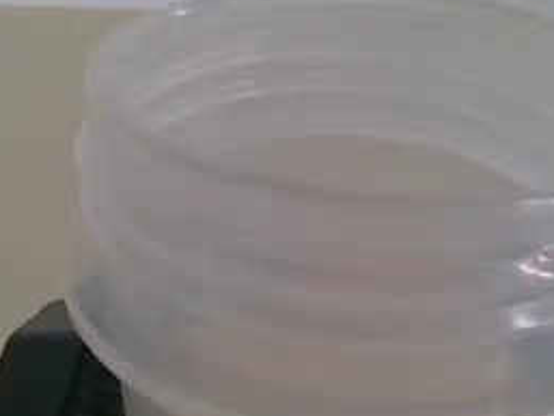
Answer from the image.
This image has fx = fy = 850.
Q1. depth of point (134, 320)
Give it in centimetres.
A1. roughly 6.9 centimetres

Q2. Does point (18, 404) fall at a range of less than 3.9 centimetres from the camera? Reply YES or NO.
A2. NO

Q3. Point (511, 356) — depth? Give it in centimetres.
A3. roughly 6.4 centimetres

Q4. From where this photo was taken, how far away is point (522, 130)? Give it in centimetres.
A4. roughly 8.5 centimetres

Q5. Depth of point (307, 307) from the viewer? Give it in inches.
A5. roughly 2.5 inches

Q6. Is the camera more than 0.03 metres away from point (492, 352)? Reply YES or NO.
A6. YES

